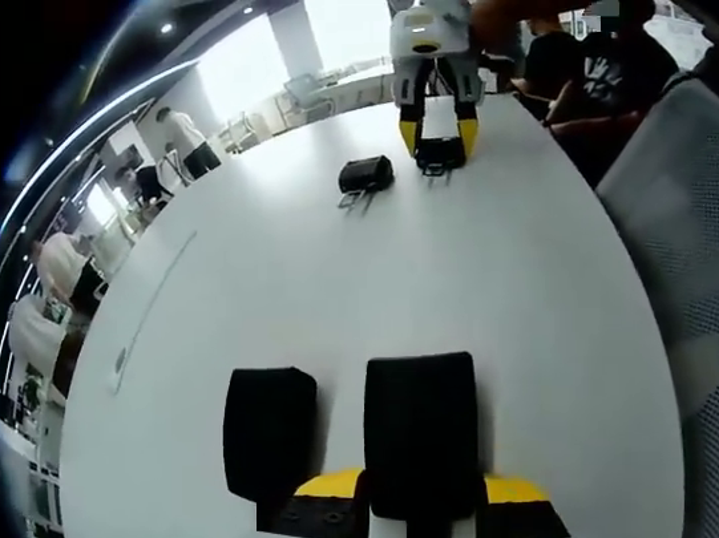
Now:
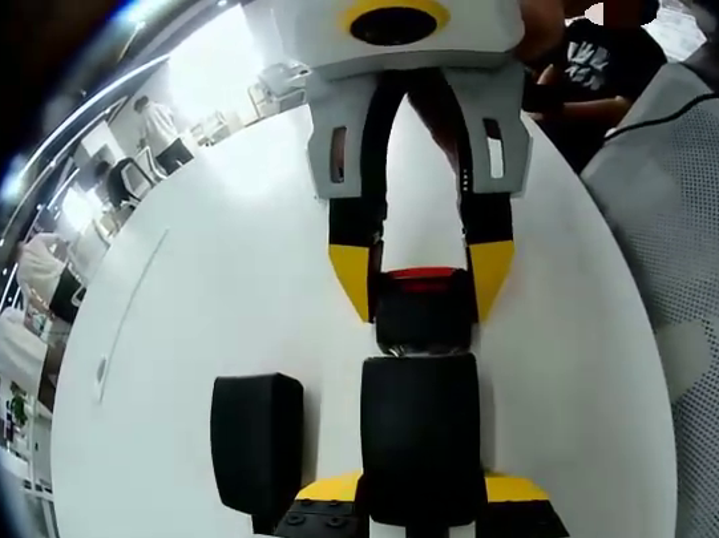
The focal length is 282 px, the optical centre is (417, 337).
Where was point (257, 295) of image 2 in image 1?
[278, 295]
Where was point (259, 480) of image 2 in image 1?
[266, 468]
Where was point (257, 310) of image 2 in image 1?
[278, 309]
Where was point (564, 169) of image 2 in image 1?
[581, 182]
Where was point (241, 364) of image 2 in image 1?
[257, 359]
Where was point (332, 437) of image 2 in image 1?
[342, 433]
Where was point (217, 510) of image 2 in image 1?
[224, 501]
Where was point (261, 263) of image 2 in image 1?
[284, 266]
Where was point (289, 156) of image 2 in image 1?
[314, 164]
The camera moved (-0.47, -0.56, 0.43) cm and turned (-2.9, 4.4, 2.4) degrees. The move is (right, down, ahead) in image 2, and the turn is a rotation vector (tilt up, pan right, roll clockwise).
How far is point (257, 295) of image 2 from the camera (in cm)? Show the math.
In image 1: (278, 295)
Lens distortion: too large to triangulate
Estimated depth ~ 17.4 cm
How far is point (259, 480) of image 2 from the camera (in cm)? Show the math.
In image 1: (266, 468)
Lens distortion: too large to triangulate
Estimated depth ~ 10.0 cm
